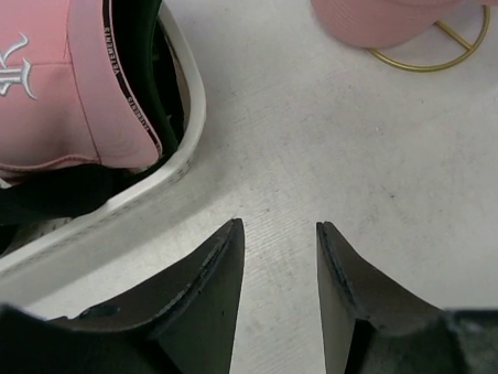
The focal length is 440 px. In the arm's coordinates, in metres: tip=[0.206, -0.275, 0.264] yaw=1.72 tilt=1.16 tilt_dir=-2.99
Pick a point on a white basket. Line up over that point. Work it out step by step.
White basket: pixel (40, 239)
Spot straight below the gripper: (293, 274)
Offset right in the image ≈ -0.184 m
Offset up in the image ≈ 0.016 m
Image right, in the arm's axes = (cos(yaw), sin(yaw)) = (cos(1.72), sin(1.72)) = (-0.149, 0.989)
Image up, in the arm's axes = (-sin(yaw), cos(yaw)) = (-0.989, -0.149)
Move = offset right * image right + offset up * image up = -0.184 * (-0.149, 0.989) + 0.016 * (-0.989, -0.149) = (0.012, -0.184) m
Target = tip + move = (0.206, -0.275) + (0.012, -0.184) = (0.218, -0.459) m
Distance to move = sqrt(0.012^2 + (-0.184)^2) = 0.184 m
Already lined up (within 0.02 m)? 0.184 >= 0.02, so no
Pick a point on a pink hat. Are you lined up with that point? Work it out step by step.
Pink hat: pixel (47, 99)
Spot straight below the gripper: (293, 274)
Offset right in the image ≈ -0.174 m
Offset up in the image ≈ 0.111 m
Image right, in the arm's axes = (cos(yaw), sin(yaw)) = (cos(1.72), sin(1.72)) = (-0.149, 0.989)
Image up, in the arm's axes = (-sin(yaw), cos(yaw)) = (-0.989, -0.149)
Move = offset right * image right + offset up * image up = -0.174 * (-0.149, 0.989) + 0.111 * (-0.989, -0.149) = (-0.084, -0.189) m
Target = tip + move = (0.206, -0.275) + (-0.084, -0.189) = (0.122, -0.464) m
Distance to move = sqrt((-0.084)^2 + (-0.189)^2) = 0.207 m
Lined up (within 0.02 m)? 0.207 >= 0.02, so no
